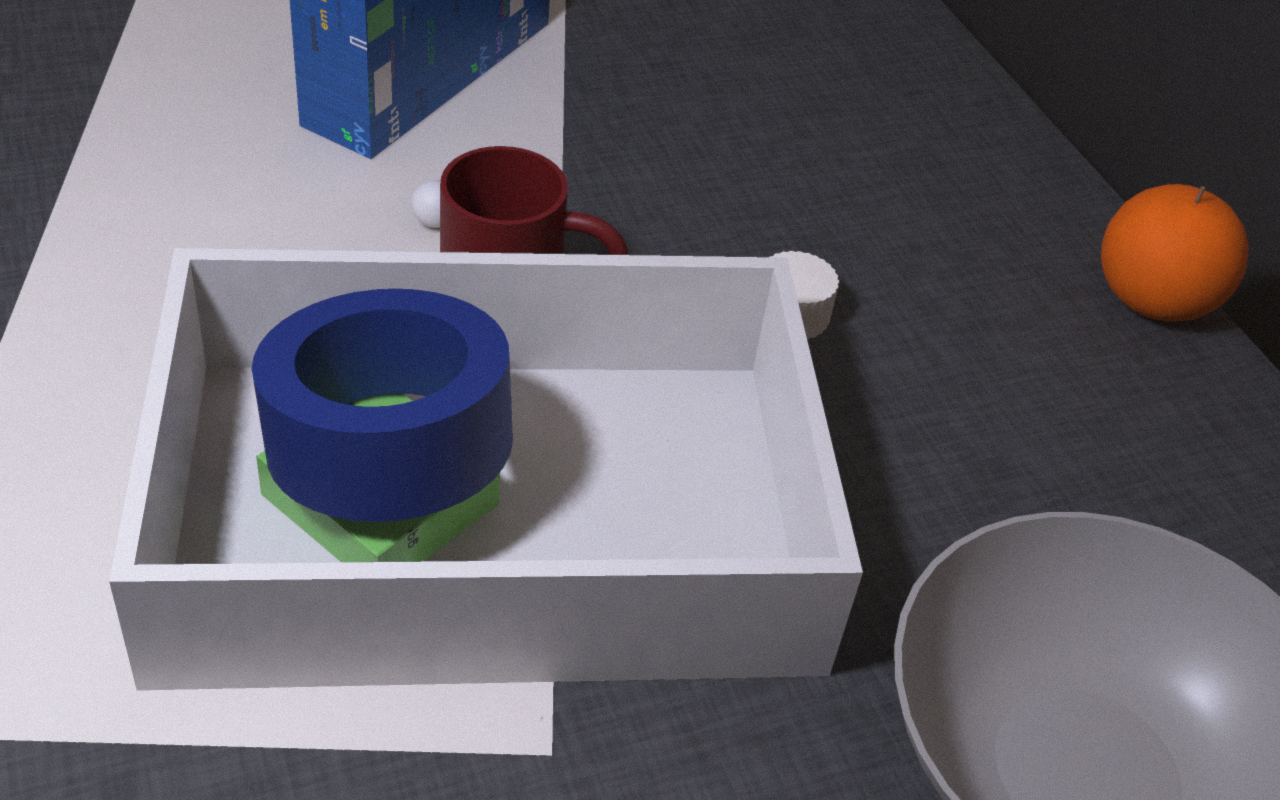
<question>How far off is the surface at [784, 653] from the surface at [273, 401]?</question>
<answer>245 millimetres</answer>
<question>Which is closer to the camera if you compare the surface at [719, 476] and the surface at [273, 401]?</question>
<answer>The surface at [273, 401]</answer>
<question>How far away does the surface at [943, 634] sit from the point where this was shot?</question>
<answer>659 millimetres</answer>
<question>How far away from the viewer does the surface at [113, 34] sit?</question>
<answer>974 millimetres</answer>
